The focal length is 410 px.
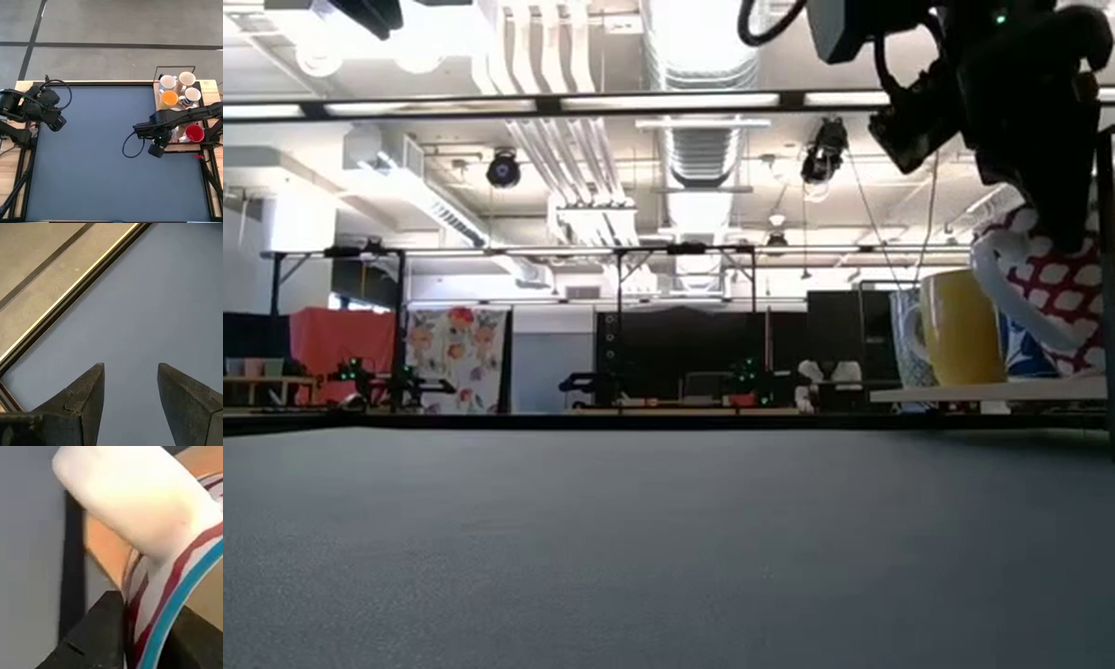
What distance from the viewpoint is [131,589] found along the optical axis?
0.329 ft

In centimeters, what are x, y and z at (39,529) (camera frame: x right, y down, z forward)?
(-4.0, -1.5, 22.8)

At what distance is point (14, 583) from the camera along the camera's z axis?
0.25 metres

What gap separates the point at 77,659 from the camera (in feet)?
0.23

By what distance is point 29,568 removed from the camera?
0.791 ft

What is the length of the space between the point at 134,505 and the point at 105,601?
2.6 centimetres

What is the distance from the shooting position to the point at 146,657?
78mm

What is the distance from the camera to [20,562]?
0.24m

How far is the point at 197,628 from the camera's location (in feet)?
0.27

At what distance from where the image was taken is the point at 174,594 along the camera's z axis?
2.93 inches

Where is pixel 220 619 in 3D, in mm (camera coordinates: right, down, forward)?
(33, 18, 124)

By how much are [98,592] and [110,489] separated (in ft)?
0.57

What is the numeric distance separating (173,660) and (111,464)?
0.134 ft

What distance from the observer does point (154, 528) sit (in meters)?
0.09

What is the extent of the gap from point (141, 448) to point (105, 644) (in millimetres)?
40

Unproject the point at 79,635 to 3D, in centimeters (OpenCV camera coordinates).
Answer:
(-0.6, 1.5, 7.9)
